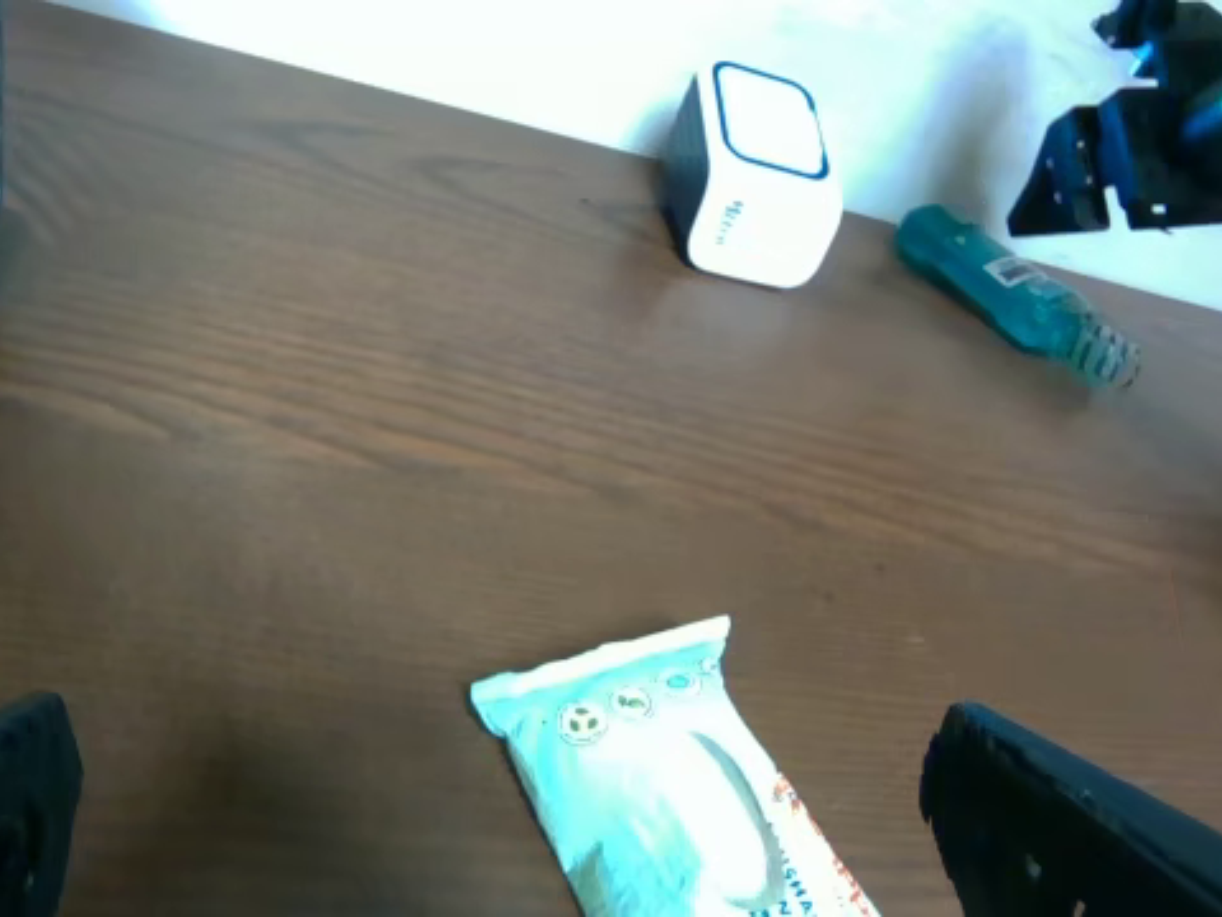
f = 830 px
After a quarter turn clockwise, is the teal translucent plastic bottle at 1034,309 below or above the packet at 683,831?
below
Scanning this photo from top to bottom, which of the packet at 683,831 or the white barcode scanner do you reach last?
the packet
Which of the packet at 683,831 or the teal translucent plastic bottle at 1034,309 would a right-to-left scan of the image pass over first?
the teal translucent plastic bottle
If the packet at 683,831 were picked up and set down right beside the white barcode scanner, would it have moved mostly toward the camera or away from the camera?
away from the camera
